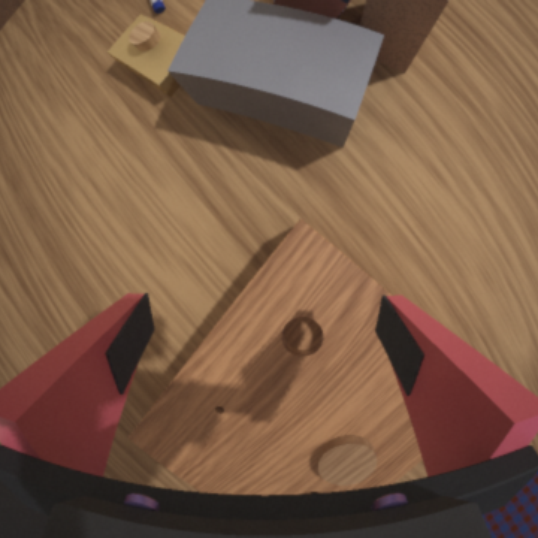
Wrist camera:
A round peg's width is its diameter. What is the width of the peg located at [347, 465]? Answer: 3 centimetres
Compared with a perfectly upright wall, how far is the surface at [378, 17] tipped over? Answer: 0°
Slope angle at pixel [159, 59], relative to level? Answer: 0°
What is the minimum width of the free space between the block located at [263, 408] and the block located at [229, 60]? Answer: 5 centimetres
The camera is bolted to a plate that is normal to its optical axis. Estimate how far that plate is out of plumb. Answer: 81°
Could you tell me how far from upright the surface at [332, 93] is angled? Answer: 90°
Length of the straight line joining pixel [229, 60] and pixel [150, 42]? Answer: 8 centimetres
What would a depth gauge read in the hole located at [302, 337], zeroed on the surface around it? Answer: 1 centimetre
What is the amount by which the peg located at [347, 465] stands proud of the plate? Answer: 1 centimetre
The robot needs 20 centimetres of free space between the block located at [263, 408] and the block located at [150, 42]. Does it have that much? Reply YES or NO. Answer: NO
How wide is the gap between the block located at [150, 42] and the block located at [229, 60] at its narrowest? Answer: 1 centimetre
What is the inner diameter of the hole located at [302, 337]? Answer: 2 centimetres
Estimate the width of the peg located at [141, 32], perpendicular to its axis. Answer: 2 centimetres
